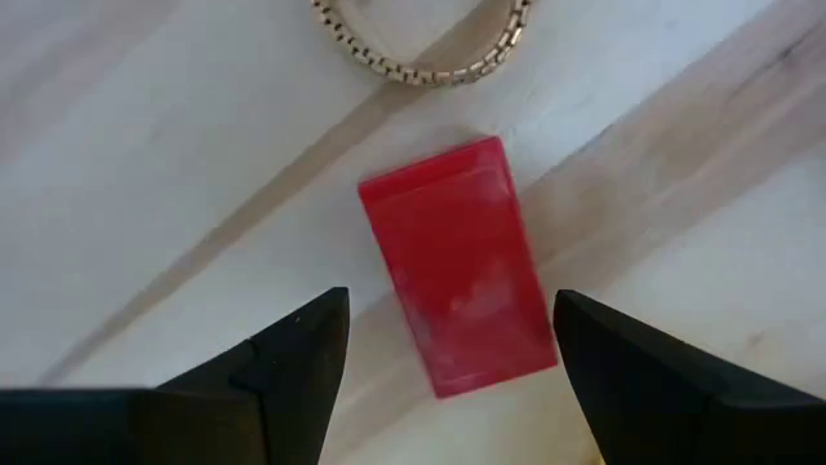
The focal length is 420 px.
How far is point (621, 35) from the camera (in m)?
0.103
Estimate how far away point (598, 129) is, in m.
0.109
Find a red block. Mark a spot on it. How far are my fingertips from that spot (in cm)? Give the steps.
Where the fingertips would meet: pixel (453, 305), depth ≈ 10.9 cm
Red block: pixel (443, 206), depth ≈ 10.2 cm
Ahead = object depth - fingertip depth = 10.2 - 10.9 = -0.7 cm
Right of the fingertips ≈ -0.3 cm
Down from the fingertips ≈ -2.5 cm
Distance = sqrt(ahead^2 + right^2 + down^2) = sqrt((-0.7)^2 + (-0.3)^2 + (-2.5)^2) = 2.6 cm
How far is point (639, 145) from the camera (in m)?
0.110
